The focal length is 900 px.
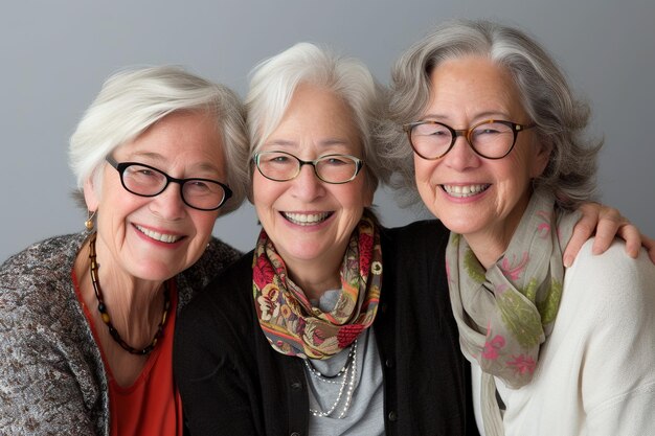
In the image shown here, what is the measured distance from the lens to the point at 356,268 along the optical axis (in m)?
2.58

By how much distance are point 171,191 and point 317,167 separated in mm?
397

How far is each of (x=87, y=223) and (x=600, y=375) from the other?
146 cm

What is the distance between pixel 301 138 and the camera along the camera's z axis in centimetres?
241

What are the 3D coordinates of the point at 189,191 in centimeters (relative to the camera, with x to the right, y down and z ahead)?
(-38, -7, 246)

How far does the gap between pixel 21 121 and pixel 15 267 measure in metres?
1.32

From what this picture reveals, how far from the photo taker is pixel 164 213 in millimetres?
2406

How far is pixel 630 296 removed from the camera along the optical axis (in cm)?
200

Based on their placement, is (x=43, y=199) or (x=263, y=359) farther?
(x=43, y=199)

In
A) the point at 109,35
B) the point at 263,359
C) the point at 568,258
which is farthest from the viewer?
the point at 109,35

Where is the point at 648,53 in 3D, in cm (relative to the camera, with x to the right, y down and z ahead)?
(129, -66, 363)

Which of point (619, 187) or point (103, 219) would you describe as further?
point (619, 187)

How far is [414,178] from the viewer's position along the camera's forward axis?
2541 mm

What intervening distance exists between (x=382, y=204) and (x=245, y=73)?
78 centimetres

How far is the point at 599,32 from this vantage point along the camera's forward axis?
3625 mm

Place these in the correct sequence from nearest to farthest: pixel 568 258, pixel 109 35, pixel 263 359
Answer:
pixel 568 258, pixel 263 359, pixel 109 35

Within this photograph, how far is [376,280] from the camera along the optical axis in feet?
8.48

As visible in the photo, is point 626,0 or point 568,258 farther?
point 626,0

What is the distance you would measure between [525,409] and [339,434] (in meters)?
0.55

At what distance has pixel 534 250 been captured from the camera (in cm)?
221

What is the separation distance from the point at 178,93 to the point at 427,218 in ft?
3.35

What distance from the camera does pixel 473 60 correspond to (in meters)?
2.26

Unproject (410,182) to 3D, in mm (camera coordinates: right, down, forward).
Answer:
(238, -102, 2572)
